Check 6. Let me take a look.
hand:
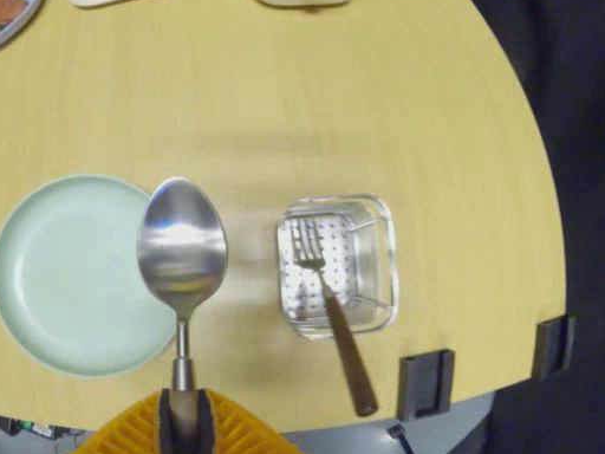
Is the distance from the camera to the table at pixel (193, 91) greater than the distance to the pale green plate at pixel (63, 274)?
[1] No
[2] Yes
[2] Yes
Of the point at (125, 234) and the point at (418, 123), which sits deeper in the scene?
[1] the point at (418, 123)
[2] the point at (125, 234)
[1] the point at (418, 123)
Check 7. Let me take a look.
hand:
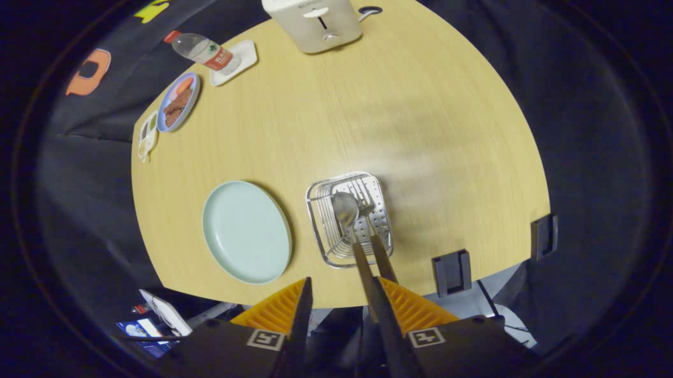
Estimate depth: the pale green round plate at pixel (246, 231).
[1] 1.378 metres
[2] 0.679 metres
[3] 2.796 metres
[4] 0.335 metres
[4] 0.335 metres
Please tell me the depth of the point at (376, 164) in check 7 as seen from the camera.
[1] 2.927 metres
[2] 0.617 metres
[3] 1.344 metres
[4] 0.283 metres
[4] 0.283 metres
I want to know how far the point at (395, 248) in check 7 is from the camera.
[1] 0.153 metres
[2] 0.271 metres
[2] 0.271 metres
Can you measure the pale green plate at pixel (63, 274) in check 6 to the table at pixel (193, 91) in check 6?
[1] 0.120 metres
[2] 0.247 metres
[2] 0.247 metres
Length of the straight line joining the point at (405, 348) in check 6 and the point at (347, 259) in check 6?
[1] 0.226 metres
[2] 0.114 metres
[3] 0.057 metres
[2] 0.114 metres
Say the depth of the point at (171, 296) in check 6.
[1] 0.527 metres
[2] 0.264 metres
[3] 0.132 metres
[3] 0.132 metres
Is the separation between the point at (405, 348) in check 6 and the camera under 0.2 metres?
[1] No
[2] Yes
[1] No
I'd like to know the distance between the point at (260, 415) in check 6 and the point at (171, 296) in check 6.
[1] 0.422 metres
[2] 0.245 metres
[2] 0.245 metres
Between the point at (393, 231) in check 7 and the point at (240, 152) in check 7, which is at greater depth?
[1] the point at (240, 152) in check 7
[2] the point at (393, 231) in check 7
[1] the point at (240, 152) in check 7
